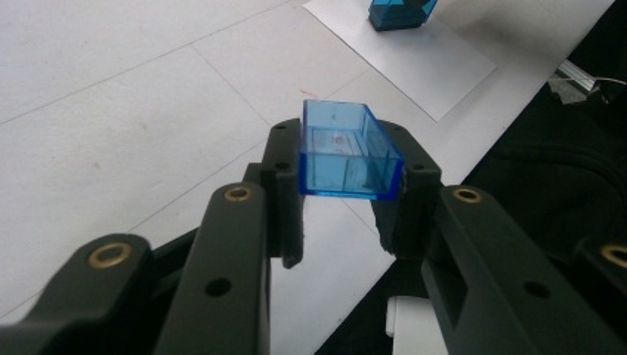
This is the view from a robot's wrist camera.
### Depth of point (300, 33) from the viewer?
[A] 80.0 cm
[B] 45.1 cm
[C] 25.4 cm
[C]

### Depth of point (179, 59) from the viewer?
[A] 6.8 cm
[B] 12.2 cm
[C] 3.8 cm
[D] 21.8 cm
[D]

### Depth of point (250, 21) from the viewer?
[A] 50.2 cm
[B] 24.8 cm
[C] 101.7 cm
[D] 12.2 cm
[B]

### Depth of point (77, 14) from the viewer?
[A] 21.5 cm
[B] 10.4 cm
[A]

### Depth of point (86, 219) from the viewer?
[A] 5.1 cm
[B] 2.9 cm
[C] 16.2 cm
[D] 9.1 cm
[C]

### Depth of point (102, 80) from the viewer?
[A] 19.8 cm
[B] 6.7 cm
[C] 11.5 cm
[A]

